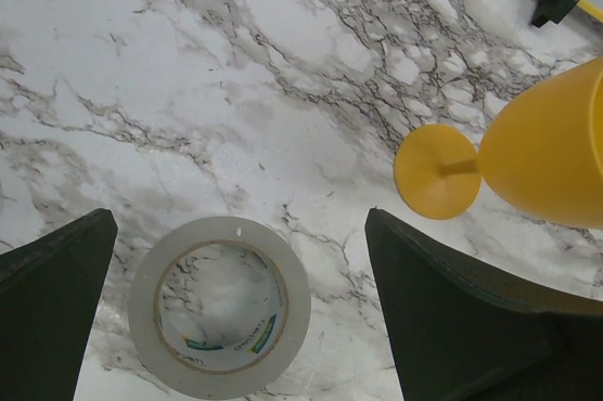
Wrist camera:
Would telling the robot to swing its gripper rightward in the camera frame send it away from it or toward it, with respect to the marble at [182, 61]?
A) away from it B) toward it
A)
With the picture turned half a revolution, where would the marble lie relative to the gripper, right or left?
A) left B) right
B)
